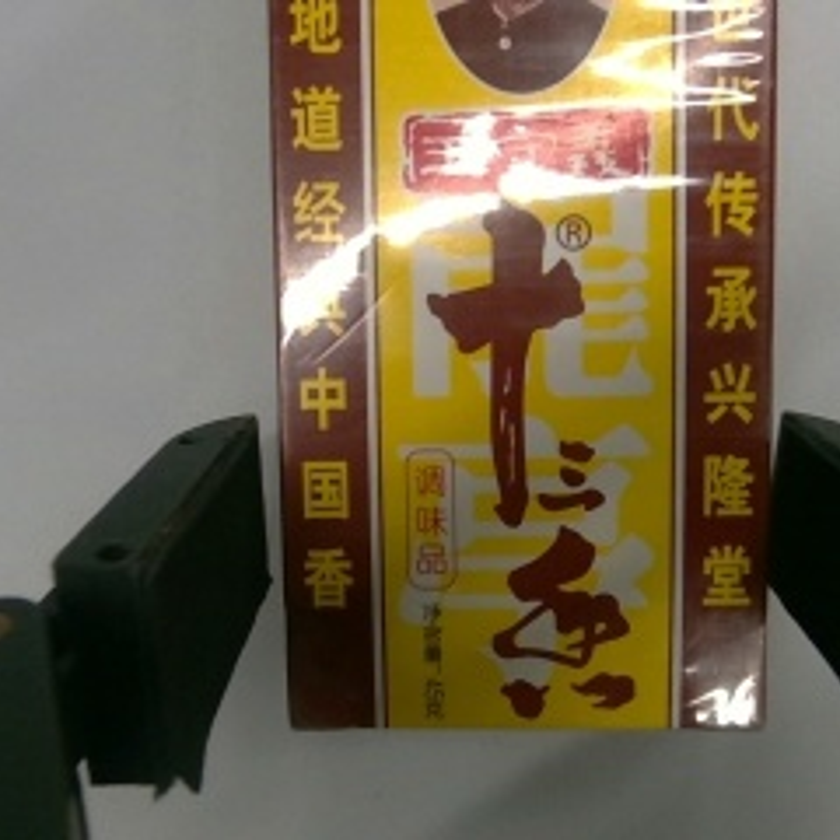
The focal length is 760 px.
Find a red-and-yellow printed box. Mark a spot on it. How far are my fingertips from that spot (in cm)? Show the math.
Where the fingertips would meet: pixel (499, 470), depth ≈ 11.4 cm
Red-and-yellow printed box: pixel (523, 141), depth ≈ 8.7 cm
Ahead = object depth - fingertip depth = 8.7 - 11.4 = -2.7 cm
Right of the fingertips ≈ 0.1 cm
Down from the fingertips ≈ -3.9 cm
Distance = √(ahead² + right² + down²) = √((-2.7)² + 0.1² + (-3.9)²) = 4.7 cm
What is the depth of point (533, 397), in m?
0.09
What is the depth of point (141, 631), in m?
0.06
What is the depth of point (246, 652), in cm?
11.7
